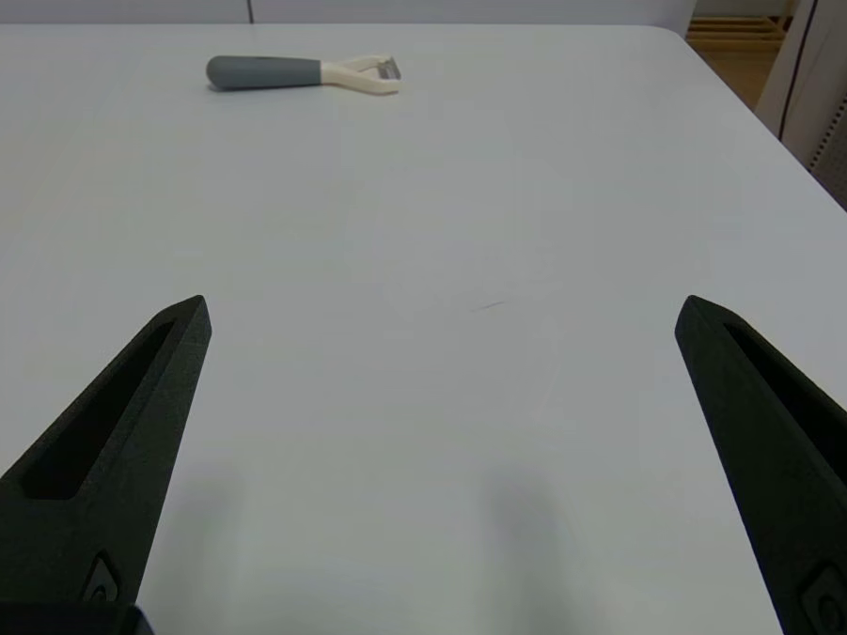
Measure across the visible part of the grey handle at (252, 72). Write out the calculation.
Physical size ≈ 8.5 cm
Endpoints: (207, 72), (320, 72)
Size in the image = 320 - 207 = 113 px
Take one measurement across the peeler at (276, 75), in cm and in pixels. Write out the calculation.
Physical size ≈ 14.9 cm
Endpoints: (208, 75), (399, 75)
Size in the image = 399 - 208 = 191 px
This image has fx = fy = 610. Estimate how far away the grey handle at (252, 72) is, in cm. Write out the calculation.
Depth = focal length × physical size / size in the image = 610 × 8.5 / 113 = 45.9 cm
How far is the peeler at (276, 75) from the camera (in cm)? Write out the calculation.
Depth = focal length × physical size / size in the image = 610 × 14.9 / 191 = 47.6 cm
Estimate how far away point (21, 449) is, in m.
0.228
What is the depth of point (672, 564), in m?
0.192
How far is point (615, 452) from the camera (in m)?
0.224
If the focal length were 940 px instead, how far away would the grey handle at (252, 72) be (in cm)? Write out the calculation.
Depth = focal length × physical size / size in the image = 940 × 8.5 / 113 = 70.7 cm
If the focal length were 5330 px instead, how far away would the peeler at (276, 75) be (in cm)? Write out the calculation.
Depth = focal length × physical size / size in the image = 5330 × 14.9 / 191 = 415.8 cm
